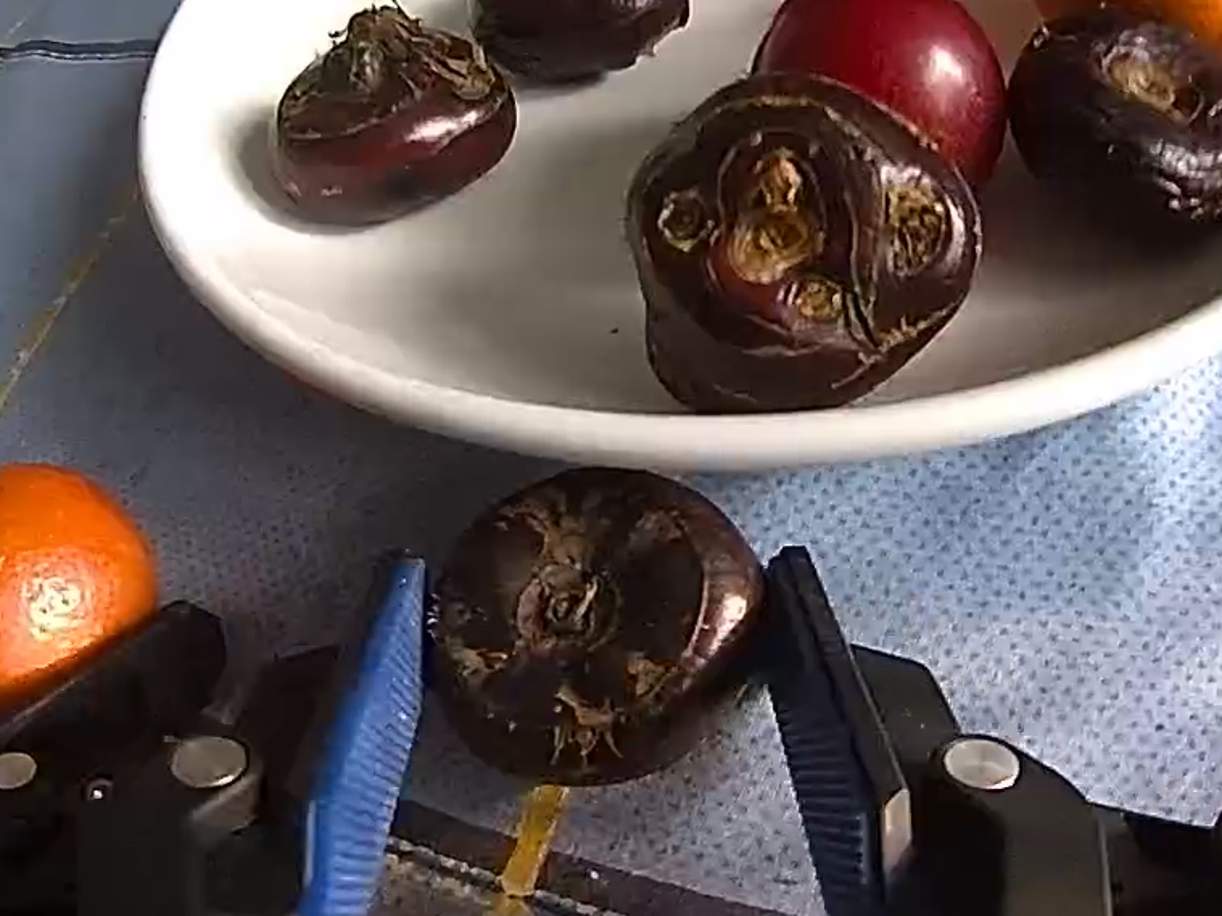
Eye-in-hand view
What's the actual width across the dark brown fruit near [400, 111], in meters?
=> approx. 0.042 meters
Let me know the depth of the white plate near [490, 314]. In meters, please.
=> approx. 0.158 meters
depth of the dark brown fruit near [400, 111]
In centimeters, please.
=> approx. 16.6 centimeters
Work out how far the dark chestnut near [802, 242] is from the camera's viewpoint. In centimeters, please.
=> approx. 11.3 centimeters
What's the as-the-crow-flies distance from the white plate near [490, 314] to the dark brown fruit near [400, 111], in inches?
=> approx. 1.6 inches
